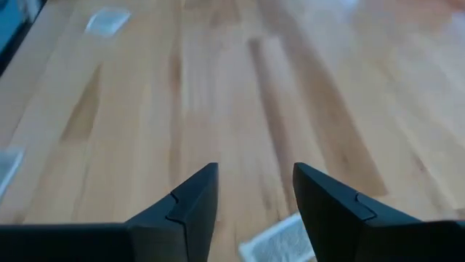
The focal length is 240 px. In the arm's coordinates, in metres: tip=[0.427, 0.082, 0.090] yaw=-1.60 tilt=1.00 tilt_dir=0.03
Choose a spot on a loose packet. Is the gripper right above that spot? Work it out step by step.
Loose packet: pixel (280, 244)
Spot straight below the gripper: (261, 226)
Offset right in the image ≈ 0.013 m
Offset up in the image ≈ -0.013 m
Image right, in the arm's axes = (cos(yaw), sin(yaw)) = (cos(-1.60), sin(-1.60)) = (-0.029, -1.000)
Image up, in the arm's axes = (-sin(yaw), cos(yaw)) = (1.000, -0.029)
Move = offset right × image right + offset up × image up = 0.013 × (-0.029, -1.000) + (-0.013) × (1.000, -0.029) = (-0.013, -0.013) m
Target = tip + move = (0.427, 0.082) + (-0.013, -0.013) = (0.414, 0.069) m
Length of the move = √((-0.013)² + (-0.013)²) = 0.018 m
Lined up (within 0.02 m)? 0.018 < 0.02, so yes
